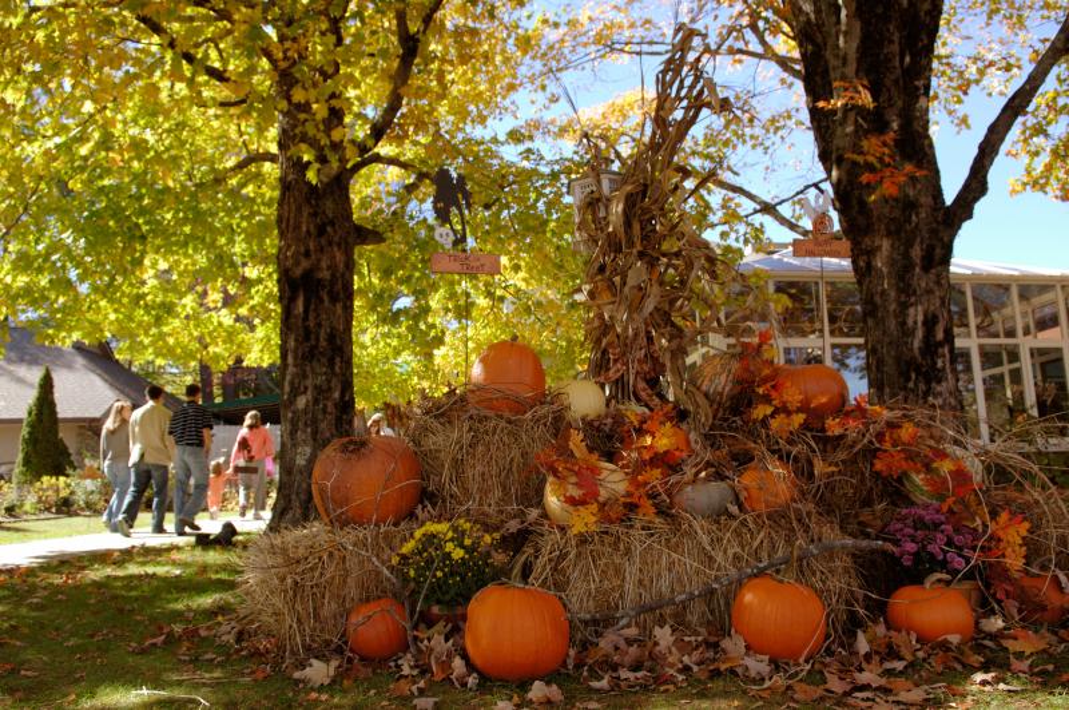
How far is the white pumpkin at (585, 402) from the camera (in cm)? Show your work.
Endpoints: (560, 397), (605, 397)
True span ≈ 24.7 cm
Apparent span = 605 - 560 = 45 px
Focal length ≈ 860 px
Distance from the camera = focal length · true span / apparent span = 860 · 24.7 / 45 = 472.0 cm
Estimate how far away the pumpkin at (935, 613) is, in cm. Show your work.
Endpoints: (886, 614), (974, 614)
True span ≈ 39.4 cm
Apparent span = 974 - 886 = 88 px
Distance from the camera = focal length · true span / apparent span = 860 · 39.4 / 88 = 385.0 cm
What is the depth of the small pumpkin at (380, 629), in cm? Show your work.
Endpoints: (377, 598), (377, 661)
True span ≈ 28.6 cm
Apparent span = 661 - 598 = 63 px
Distance from the camera = focal length · true span / apparent span = 860 · 28.6 / 63 = 390.4 cm
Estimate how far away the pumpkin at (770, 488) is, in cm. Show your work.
Endpoints: (735, 485), (796, 485)
True span ≈ 28.3 cm
Apparent span = 796 - 735 = 61 px
Distance from the camera = focal length · true span / apparent span = 860 · 28.3 / 61 = 399.0 cm
